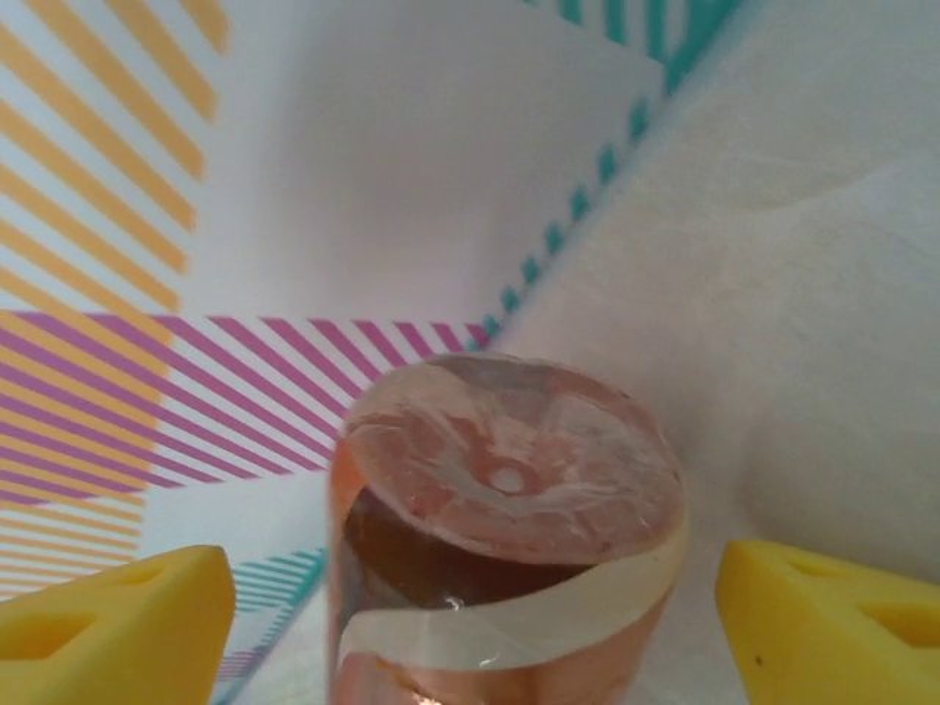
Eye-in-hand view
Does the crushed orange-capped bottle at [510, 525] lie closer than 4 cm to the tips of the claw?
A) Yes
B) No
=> A)
